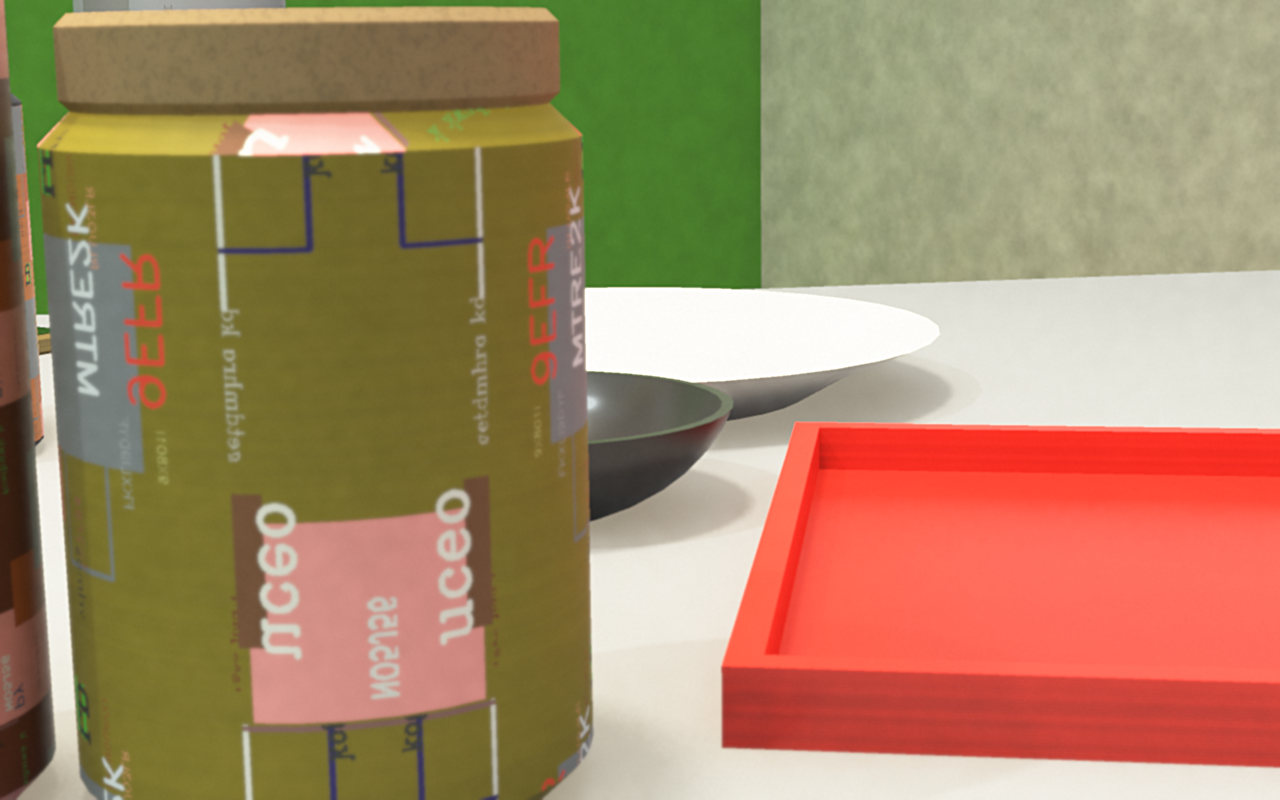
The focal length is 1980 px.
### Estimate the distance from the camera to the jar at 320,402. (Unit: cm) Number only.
28.3

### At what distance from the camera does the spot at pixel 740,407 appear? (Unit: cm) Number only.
63.1

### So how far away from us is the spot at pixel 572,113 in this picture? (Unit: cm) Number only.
368.6

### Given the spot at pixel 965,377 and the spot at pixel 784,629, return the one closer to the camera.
spot at pixel 784,629

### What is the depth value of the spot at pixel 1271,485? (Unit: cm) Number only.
52.8

